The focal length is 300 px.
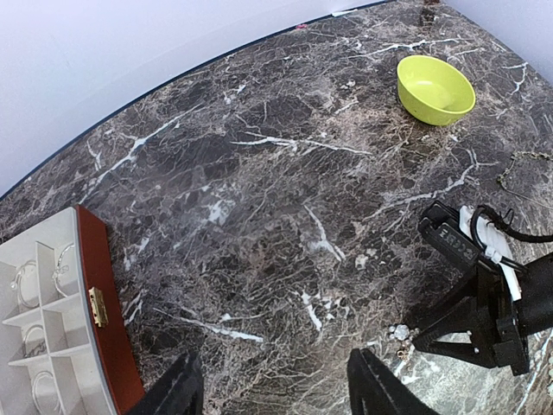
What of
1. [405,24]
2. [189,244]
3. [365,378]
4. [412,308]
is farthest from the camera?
[405,24]

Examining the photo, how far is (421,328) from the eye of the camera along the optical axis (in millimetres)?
245

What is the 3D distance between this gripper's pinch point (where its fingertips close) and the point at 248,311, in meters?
0.188

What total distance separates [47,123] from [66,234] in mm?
206

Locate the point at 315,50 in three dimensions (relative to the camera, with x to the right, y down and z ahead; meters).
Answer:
(0.075, -0.255, 0.429)

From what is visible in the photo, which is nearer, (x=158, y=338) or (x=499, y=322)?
(x=499, y=322)

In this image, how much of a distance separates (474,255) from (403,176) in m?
0.164

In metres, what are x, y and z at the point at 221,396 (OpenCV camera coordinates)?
(-0.045, 0.177, 0.239)

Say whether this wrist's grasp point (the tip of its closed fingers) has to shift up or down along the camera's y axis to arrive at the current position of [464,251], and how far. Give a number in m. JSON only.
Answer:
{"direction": "up", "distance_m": 0.024}

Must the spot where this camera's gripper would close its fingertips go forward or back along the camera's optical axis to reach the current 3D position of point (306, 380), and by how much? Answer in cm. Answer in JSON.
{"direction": "forward", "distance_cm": 14.9}

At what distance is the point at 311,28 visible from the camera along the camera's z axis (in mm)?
460

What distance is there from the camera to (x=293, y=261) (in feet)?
0.955

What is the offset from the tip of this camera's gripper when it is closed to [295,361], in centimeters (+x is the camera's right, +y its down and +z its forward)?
(2.1, 8.8, 15.7)

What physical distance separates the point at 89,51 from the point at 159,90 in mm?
129

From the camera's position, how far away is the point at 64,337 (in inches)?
10.21

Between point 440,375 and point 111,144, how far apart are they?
49.3 cm

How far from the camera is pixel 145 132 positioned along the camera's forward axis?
38.0 centimetres

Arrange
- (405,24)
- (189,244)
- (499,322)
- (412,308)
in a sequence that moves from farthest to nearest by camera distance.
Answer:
(405,24)
(189,244)
(412,308)
(499,322)

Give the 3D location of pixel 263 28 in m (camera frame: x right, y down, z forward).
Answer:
(-0.010, -0.321, 0.465)

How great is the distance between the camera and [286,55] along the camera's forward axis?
0.426 metres

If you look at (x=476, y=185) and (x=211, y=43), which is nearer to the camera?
(x=476, y=185)

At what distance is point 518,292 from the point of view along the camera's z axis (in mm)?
153

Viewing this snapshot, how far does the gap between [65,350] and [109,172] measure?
232 mm

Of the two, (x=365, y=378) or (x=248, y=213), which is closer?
(x=365, y=378)

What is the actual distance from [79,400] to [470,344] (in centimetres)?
38.9

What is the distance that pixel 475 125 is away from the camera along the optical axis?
0.349 metres

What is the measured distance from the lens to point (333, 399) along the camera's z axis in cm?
23.1
